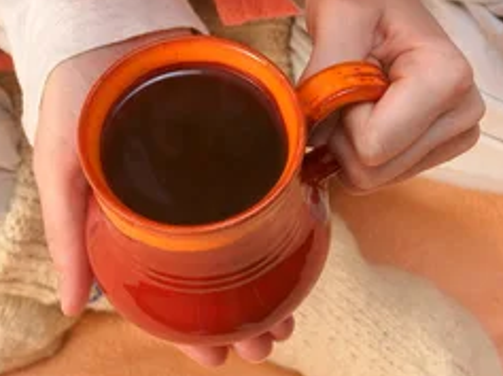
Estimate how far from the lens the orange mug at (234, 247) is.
The distance from the camera to the orange mug at (234, 247) is 66.6 cm.
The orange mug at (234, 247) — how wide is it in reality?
From the image, the width of the orange mug at (234, 247) is estimated at 10.7 cm.
